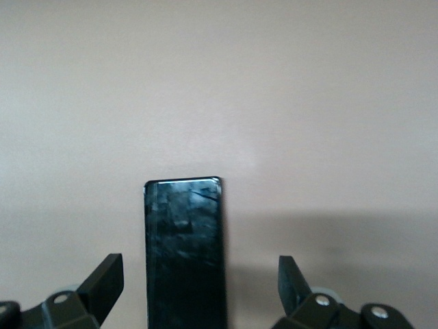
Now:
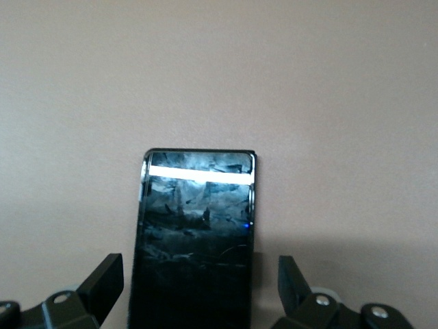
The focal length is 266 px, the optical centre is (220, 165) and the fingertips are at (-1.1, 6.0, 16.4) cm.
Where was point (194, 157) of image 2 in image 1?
[177, 185]
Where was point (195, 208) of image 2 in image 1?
[182, 219]
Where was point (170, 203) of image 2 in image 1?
[165, 218]
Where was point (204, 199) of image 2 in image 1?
[187, 212]
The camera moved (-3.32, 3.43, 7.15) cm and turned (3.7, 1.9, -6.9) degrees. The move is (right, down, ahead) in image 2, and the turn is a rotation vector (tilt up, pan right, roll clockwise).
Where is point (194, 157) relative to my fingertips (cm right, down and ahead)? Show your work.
In image 1: (177, 185)
Lens distortion: small
Corrected for the turn = (177, 185) rotated by (-3.7, -1.9, 6.9) degrees = (164, 197)
Disparity in y = 197 - 157 = 40 px
Pixels from centre = 197 - 165 = 32 px
Depth = (focal length × move down - pixels from centre × move ahead) / disparity = (266 × 3.43 - 32 × 7.15) / 40 = (912.38 - 228.8) / 40 = 683.58 / 40 = 17.1 cm
Right of the camera = (x - centre x) × depth / focal length = (194 - 220) × 17.1 / 266 = -1.7 cm
Down from the camera = (y - centre y) × depth / focal length = (157 - 165) × 17.1 / 266 = -0.5 cm
Offset = (right, down, depth) - fingertips = (-1.7, -0.5, 17.1) - (-1.1, 6.0, 16.4) = (-0.6, -6.5, 0.7) cm
If I closed now, would that point be between the fingertips? no
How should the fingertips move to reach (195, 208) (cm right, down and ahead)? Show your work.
In image 1: (182, 219)
Lens distortion: small
Corrected for the turn = (182, 219) rotated by (-3.7, -1.9, 6.9) degrees = (165, 232)
Disparity in x = 165 - 195 = -30 px
Pixels from centre = 165 - 220 = -55 px
Depth = (focal length × move right - pixels from centre × move ahead) / disparity = (266 × (-3.32) - (-55) × 7.15) / (-30) = (-883.12 - (-393.25)) / (-30) = -489.87 / (-30) = 16.3 cm
Right of the camera = (x - centre x) × depth / focal length = (195 - 220) × 16.3 / 266 = -1.5 cm
Down from the camera = (y - centre y) × depth / focal length = (208 - 165) × 16.3 / 266 = 2.6 cm
Offset = (right, down, depth) - fingertips = (-1.5, 2.6, 16.3) - (-1.1, 6.0, 16.4) = (-0.4, -3.4, -0.1) cm
If I closed now, would that point be between the fingertips? no
